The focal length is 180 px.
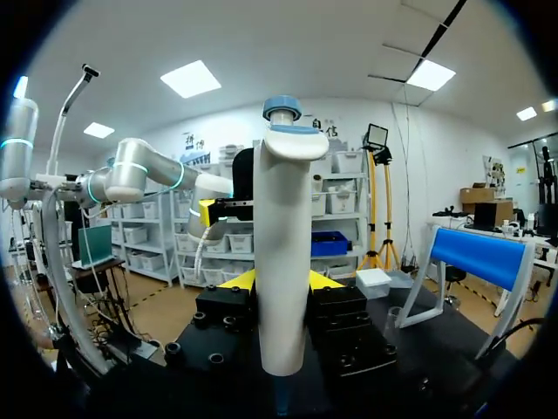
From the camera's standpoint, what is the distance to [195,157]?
257.3 centimetres

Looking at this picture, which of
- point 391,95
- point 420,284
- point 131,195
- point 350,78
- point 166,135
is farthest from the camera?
point 166,135

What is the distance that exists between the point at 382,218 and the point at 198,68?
2945mm

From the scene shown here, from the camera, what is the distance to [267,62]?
5.193 feet

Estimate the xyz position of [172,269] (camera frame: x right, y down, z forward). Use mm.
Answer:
(-1599, 936, 2193)

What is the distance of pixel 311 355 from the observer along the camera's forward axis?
307 millimetres

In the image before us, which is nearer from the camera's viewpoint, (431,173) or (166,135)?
(431,173)

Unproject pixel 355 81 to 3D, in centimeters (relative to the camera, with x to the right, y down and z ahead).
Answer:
(94.8, -160.7, 188.6)

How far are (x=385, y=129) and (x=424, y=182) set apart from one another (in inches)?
51.79

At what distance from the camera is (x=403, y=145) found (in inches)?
87.81

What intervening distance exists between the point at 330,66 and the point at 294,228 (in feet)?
7.578

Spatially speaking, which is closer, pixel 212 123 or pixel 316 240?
pixel 316 240

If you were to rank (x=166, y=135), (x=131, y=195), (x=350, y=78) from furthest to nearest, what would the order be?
(x=166, y=135), (x=350, y=78), (x=131, y=195)

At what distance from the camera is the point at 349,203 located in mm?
1822

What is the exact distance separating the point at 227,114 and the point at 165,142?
1.291m

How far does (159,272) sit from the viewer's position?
221.7cm

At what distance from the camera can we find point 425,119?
2.171m

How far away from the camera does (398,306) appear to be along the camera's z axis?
426 mm

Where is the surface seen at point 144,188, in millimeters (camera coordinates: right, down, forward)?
(-416, -46, 437)

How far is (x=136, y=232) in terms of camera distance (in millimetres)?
2310

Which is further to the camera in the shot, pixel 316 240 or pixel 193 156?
pixel 193 156

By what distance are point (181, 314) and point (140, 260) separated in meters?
1.577

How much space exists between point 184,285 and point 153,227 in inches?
50.59
